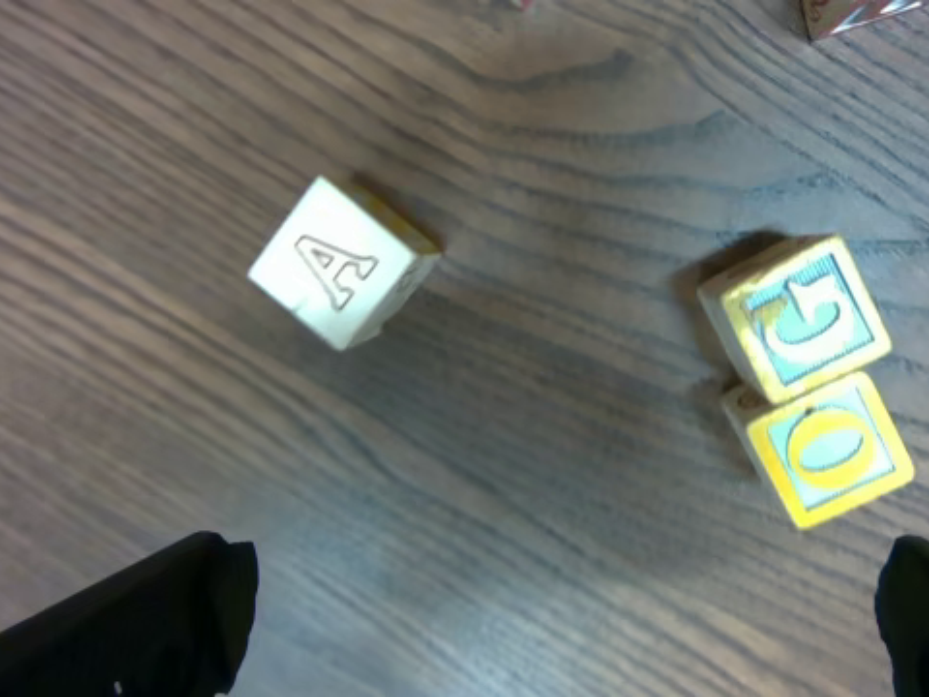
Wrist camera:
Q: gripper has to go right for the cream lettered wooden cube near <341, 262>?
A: no
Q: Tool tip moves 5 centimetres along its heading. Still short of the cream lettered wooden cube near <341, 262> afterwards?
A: yes
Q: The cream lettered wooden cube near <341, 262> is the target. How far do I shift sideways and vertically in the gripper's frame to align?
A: left 4.6 centimetres, then up 2.6 centimetres
